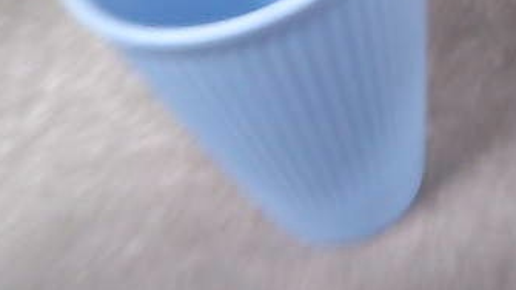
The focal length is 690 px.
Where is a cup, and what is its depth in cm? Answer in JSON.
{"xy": [262, 36], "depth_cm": 13.1}
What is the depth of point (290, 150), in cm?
16.8
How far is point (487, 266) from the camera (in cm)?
20.7
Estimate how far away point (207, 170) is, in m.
0.258
